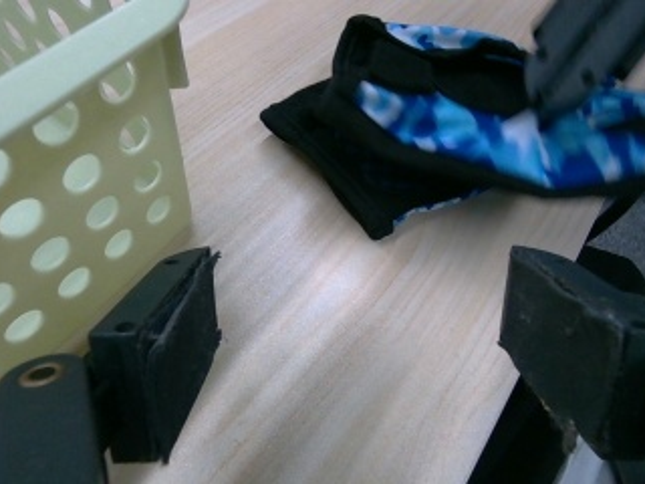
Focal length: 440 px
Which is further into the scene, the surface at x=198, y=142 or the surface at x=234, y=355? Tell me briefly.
The surface at x=198, y=142 is the more distant one.
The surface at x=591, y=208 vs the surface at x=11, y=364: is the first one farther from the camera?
yes
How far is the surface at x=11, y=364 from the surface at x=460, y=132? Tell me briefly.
Around 140 mm, point to point.
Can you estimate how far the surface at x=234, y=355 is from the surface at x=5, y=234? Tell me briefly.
They're about 68 mm apart.
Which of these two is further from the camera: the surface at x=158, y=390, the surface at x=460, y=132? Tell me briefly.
The surface at x=460, y=132 is farther.
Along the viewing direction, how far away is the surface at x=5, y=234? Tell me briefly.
The depth is 86 mm.
